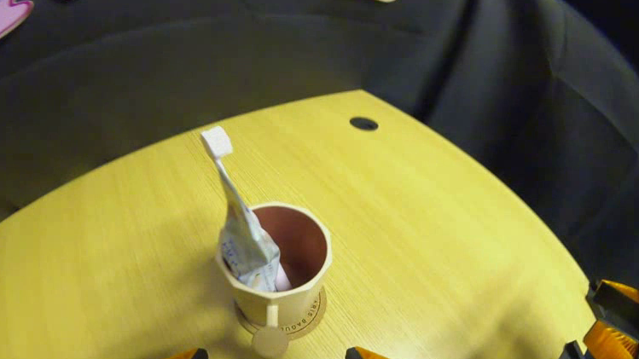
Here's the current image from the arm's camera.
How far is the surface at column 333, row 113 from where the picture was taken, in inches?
19.8 inches or so.
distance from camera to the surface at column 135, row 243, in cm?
The camera is 24.8 centimetres from the surface at column 135, row 243.
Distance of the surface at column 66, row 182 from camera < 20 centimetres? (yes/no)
No.
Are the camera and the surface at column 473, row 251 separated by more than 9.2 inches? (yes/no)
Yes.
